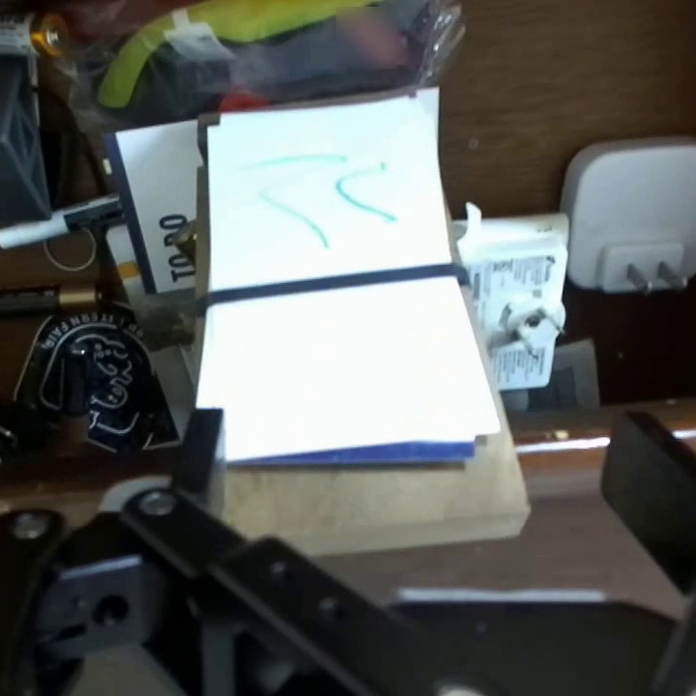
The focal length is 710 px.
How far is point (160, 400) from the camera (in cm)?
33.7
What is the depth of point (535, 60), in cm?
27.2
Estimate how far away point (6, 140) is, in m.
0.247
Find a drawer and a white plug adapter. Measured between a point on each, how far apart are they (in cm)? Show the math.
Drawer: at (580, 73), depth: about 27.5 cm
White plug adapter: at (645, 185), depth: about 27.5 cm
Offset across the image: about 5.0 cm
Depth offset = 27.5 - 27.5 = 0.0 cm
Distance = sqrt(offset across the image^2 + depth offset^2) = sqrt(5.0^2 + 0.0^2) = 5.0 cm
